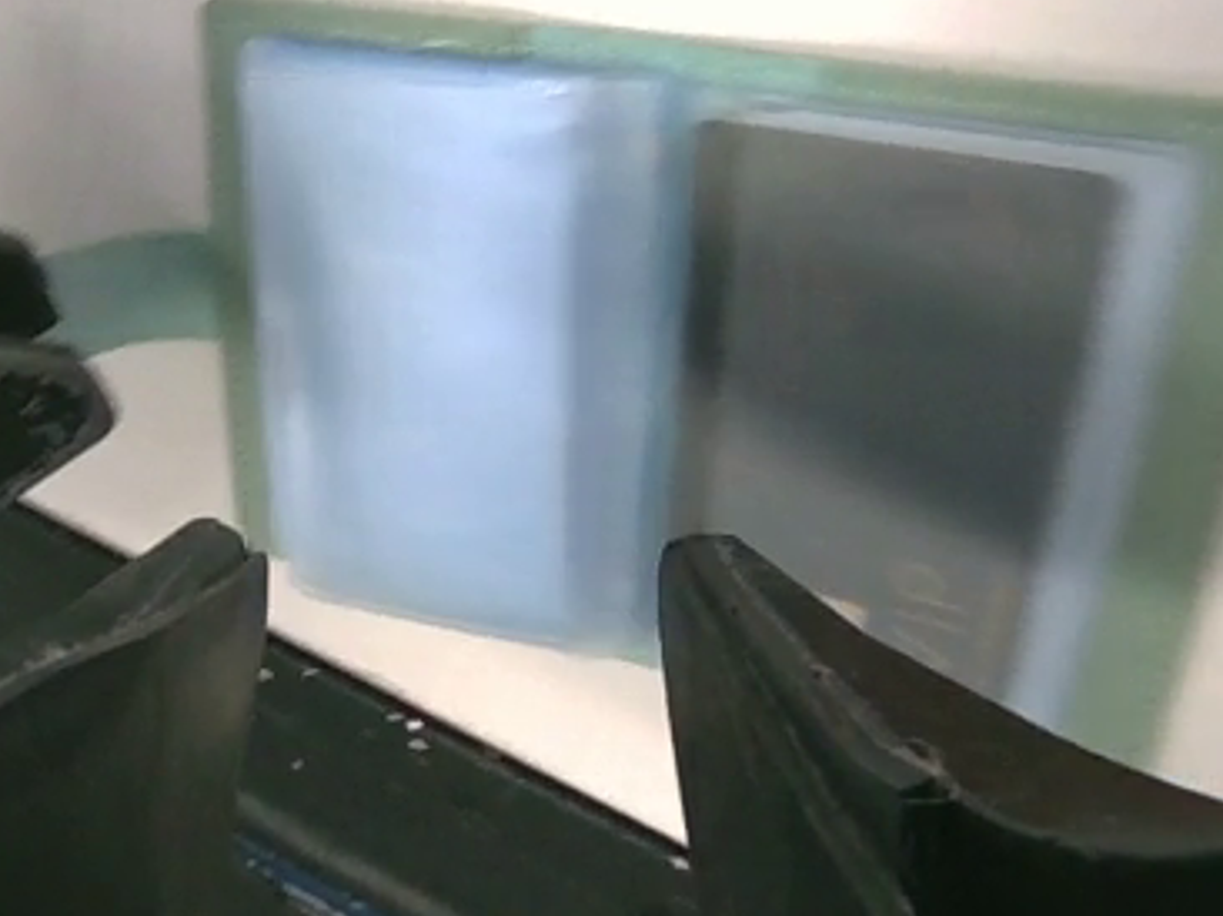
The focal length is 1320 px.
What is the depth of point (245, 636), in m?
0.144
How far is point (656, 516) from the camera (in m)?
0.207
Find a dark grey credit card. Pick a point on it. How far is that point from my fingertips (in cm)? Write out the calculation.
Where the fingertips would meet: at (457, 556), depth ~ 14.9 cm
Dark grey credit card: at (893, 299), depth ~ 17.6 cm
Ahead = object depth - fingertip depth = 17.6 - 14.9 = 2.7 cm
Right of the fingertips ~ 5.8 cm
Down from the fingertips ~ -3.1 cm
Total distance = sqrt(ahead**2 + right**2 + down**2) = sqrt(2.7**2 + 5.8**2 + (-3.1)**2) = 7.1 cm
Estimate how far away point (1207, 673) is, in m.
0.180
